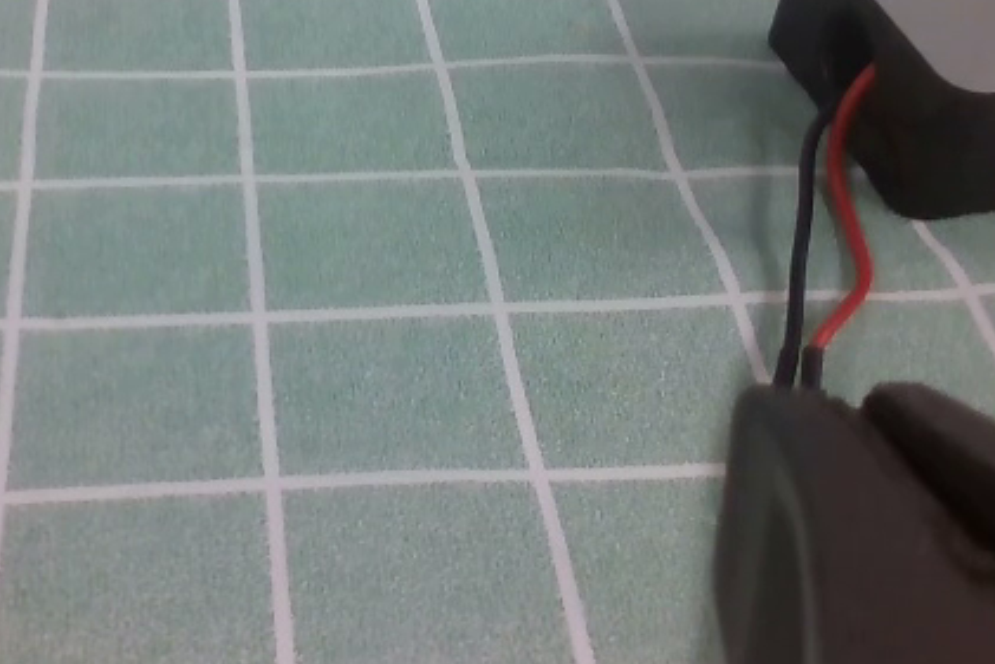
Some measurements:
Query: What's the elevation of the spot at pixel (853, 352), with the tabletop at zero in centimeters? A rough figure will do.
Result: Relative to the tabletop, the height of the spot at pixel (853, 352) is 0 cm.
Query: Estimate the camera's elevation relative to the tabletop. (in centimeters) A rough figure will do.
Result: The camera is 21 cm above the tabletop.
